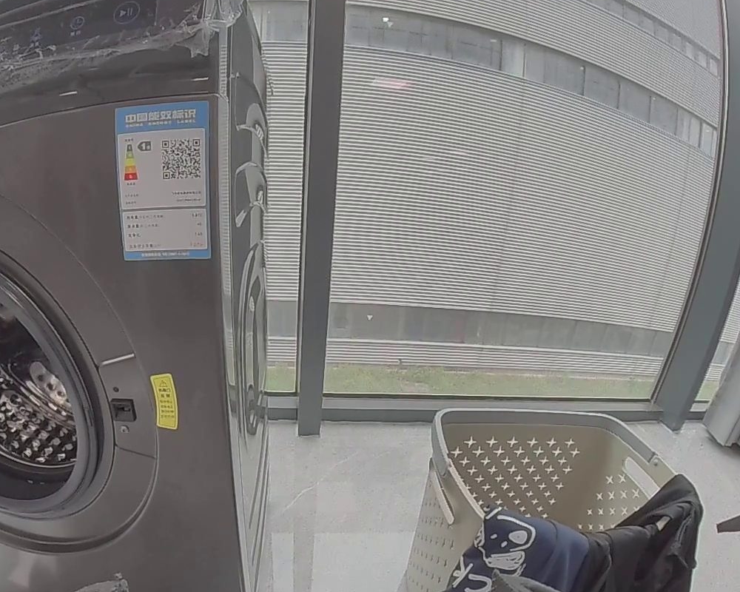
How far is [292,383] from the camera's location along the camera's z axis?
1.12 m

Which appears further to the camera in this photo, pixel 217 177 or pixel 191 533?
pixel 191 533

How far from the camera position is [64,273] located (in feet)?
0.83

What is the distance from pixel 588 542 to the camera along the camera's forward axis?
1.192 feet

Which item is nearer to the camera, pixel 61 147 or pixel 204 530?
pixel 61 147

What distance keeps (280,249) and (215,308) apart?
29.29 inches

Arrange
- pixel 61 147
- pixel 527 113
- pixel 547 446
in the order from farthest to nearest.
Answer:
pixel 527 113
pixel 547 446
pixel 61 147

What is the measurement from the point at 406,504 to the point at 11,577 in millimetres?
819

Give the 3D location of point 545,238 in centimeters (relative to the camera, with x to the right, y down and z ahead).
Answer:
(54.9, -19.4, 120.3)

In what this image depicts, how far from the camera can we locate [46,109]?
0.21m

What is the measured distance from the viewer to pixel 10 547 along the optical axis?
297 mm

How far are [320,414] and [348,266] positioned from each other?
0.43 metres

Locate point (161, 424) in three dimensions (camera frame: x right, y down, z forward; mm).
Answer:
(-182, 107, 290)

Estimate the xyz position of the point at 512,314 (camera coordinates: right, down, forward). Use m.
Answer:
(0.463, 0.046, 1.251)

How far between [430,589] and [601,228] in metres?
1.21

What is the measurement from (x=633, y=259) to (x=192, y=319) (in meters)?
1.48

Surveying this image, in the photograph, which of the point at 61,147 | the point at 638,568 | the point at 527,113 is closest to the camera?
the point at 61,147

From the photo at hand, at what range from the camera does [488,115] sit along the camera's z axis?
1.07m

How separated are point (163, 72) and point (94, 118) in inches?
2.31

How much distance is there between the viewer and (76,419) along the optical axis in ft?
0.92

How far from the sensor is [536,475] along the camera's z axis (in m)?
0.65

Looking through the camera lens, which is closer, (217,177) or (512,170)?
(217,177)

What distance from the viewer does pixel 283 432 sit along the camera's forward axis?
104.9cm
